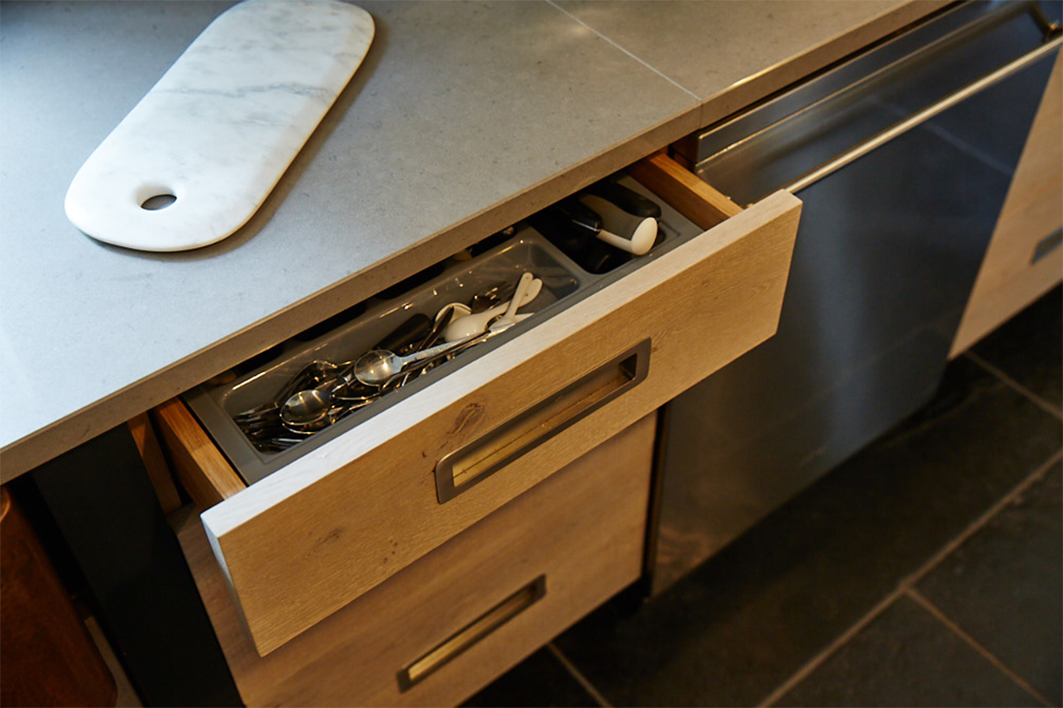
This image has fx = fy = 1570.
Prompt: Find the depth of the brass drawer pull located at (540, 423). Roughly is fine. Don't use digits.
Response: One hundred thirty-eight centimetres

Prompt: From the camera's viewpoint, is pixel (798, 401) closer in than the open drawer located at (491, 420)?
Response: Nope

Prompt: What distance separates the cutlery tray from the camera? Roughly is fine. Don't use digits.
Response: One hundred forty-four centimetres

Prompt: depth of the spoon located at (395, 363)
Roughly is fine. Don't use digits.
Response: One hundred thirty-eight centimetres

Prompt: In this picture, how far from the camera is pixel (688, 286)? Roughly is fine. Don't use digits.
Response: One hundred thirty-five centimetres

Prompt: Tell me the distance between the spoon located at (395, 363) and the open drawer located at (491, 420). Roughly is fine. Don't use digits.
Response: Thirteen centimetres

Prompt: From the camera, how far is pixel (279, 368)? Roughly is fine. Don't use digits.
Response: One hundred thirty-eight centimetres

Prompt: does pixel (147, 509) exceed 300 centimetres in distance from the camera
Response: Nope

